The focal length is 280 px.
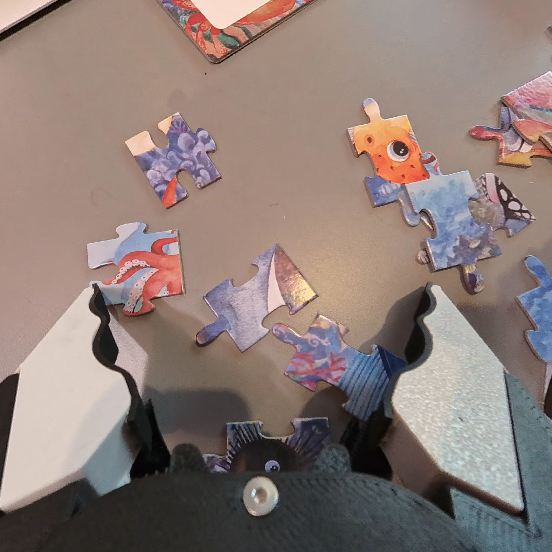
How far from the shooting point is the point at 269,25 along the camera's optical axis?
0.590 feet

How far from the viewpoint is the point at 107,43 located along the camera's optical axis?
175 mm

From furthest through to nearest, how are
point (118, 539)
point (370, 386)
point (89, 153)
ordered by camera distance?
point (89, 153) → point (370, 386) → point (118, 539)

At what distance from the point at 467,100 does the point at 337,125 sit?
7.4 cm

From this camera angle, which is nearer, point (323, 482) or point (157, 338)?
point (323, 482)

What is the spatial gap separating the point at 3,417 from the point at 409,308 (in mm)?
153

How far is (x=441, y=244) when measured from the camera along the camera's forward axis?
0.147 metres

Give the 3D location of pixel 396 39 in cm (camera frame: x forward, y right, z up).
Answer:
(18.0, 6.9, 13.5)

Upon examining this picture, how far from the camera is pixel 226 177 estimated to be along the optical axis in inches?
6.13

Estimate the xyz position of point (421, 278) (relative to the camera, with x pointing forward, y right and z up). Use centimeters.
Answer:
(14.5, 7.2, -0.2)

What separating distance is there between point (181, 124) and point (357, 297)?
134mm

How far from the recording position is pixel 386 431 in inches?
2.63

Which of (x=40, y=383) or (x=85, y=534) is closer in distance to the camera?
(x=85, y=534)

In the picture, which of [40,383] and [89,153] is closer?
[40,383]

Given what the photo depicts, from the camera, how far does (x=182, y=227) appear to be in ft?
0.485

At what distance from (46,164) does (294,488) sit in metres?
0.194

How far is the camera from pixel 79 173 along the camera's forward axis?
15.3 centimetres

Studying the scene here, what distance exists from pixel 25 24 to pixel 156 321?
0.201 m

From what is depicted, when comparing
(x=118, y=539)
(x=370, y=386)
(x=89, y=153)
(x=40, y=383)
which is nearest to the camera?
(x=118, y=539)

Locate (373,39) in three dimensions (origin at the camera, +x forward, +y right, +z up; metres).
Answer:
(0.180, 0.055, 0.135)

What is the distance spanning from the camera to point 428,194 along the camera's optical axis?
154 mm

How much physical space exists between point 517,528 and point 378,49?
0.712ft

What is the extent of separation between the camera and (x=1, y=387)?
0.068 meters
